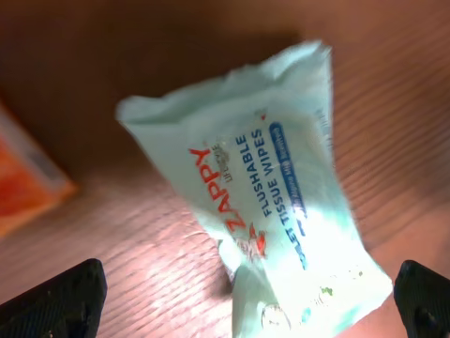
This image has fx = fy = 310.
Query: If the gripper closed right now aiming at the small orange packet at (7, 184), on which side of the small orange packet at (7, 184), from the camera's view, would the gripper close, right or left?
Result: Right.
Query: If you rotated the image a half turn, which side of the teal packet at (232, 136) would the small orange packet at (7, 184) be on, left or right?
Result: Right.
